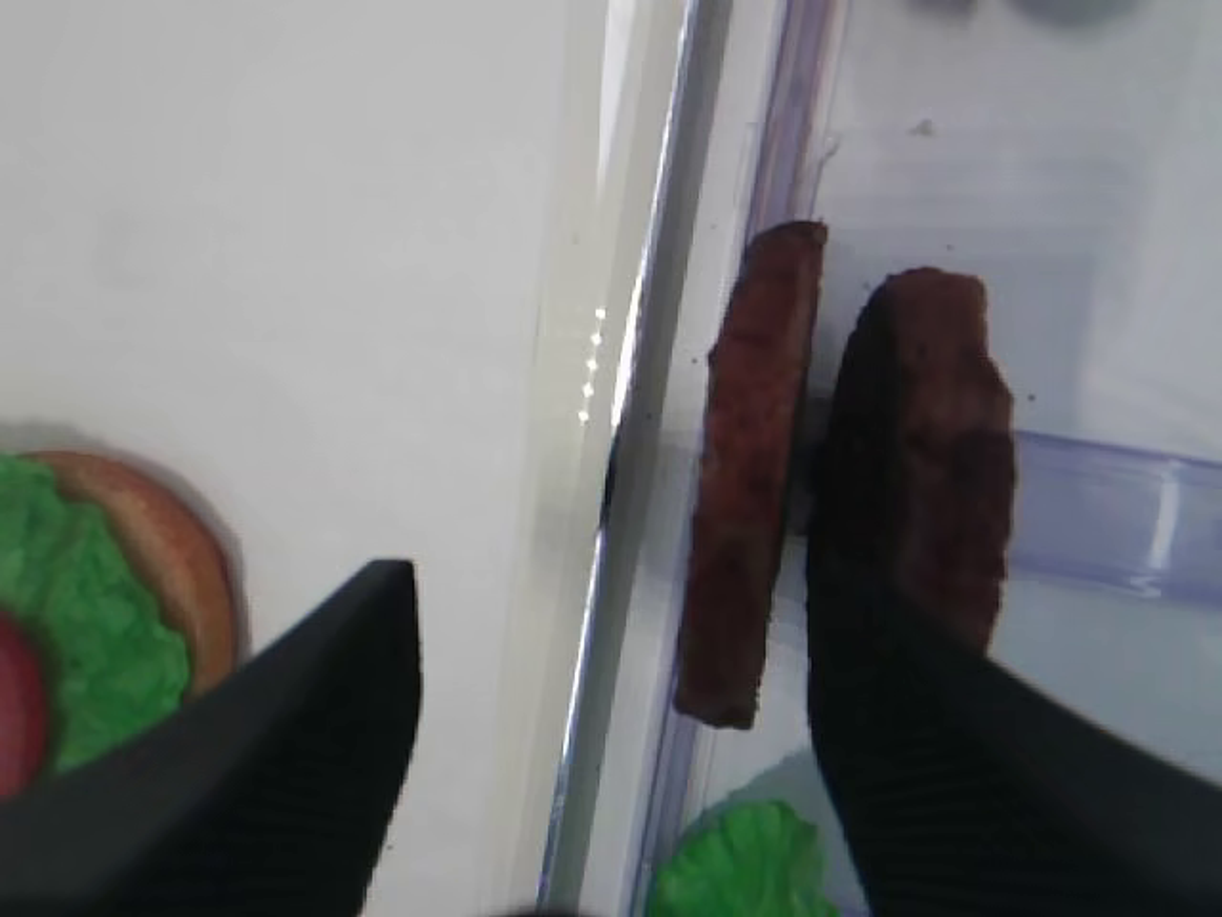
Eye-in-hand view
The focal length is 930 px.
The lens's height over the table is 22.7 centimetres.
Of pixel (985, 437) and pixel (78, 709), pixel (985, 437) is higher.
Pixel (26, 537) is 2.0 centimetres above the table.
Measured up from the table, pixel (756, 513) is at 9.3 centimetres.
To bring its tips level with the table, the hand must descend 10.8 centimetres.
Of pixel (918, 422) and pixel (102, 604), pixel (102, 604) is lower.
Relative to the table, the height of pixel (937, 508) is 9.6 centimetres.
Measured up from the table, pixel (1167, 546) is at 0.0 centimetres.
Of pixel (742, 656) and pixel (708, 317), pixel (708, 317) is lower.
